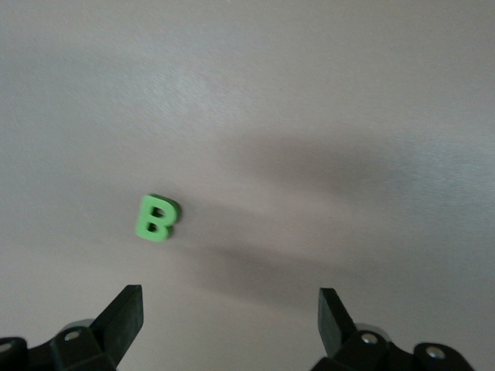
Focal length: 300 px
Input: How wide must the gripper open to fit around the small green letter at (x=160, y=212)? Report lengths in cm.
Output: 2.4cm
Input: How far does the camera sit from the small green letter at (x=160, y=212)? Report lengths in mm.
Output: 211mm
